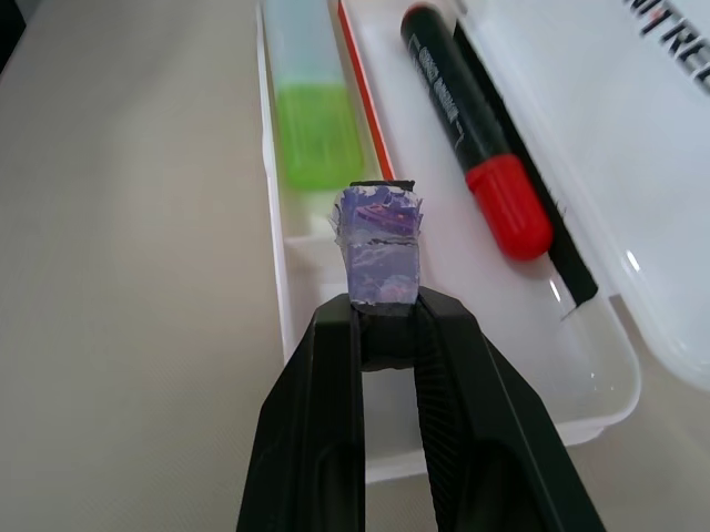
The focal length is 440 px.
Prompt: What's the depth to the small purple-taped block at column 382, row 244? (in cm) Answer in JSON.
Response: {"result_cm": 9}

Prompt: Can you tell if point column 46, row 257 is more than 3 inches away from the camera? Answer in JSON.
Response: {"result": true}

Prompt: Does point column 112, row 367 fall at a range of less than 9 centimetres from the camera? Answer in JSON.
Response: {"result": false}

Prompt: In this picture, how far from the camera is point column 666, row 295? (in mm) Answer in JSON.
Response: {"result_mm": 101}

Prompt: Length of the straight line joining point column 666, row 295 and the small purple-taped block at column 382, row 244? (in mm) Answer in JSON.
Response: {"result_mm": 69}

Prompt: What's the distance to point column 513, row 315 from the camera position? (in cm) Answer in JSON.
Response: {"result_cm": 13}

